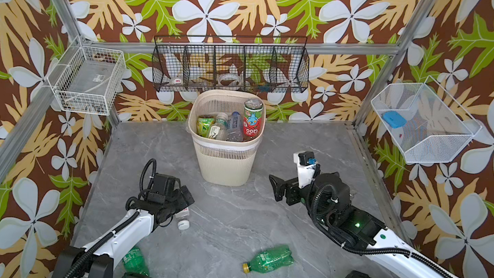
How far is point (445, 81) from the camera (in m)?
0.759
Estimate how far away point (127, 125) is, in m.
1.238
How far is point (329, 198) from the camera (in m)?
0.545
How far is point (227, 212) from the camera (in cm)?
95.0
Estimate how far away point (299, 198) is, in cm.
65.5
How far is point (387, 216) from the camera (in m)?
0.950
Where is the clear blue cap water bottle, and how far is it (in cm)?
(234, 131), 84.7 cm
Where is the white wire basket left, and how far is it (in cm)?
(87, 79), 87.0 cm
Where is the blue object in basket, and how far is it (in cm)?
(393, 118), 87.4 cm
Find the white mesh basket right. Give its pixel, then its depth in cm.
(425, 124), 83.4 cm
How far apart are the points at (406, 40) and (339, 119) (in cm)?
44.0
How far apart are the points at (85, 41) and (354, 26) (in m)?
0.974
